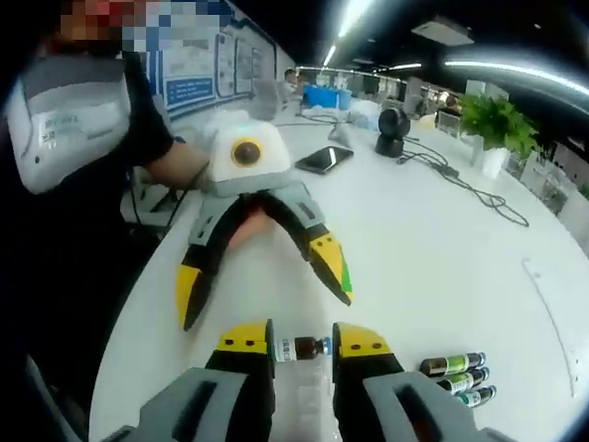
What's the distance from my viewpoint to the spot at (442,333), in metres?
approximately 0.143m
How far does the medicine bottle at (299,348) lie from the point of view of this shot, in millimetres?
approximately 129mm
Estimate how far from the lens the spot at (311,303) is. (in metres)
approximately 0.184m
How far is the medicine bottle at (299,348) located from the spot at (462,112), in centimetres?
approximately 83.8cm
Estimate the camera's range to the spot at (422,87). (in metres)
approximately 4.028m
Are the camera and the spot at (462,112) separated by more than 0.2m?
yes
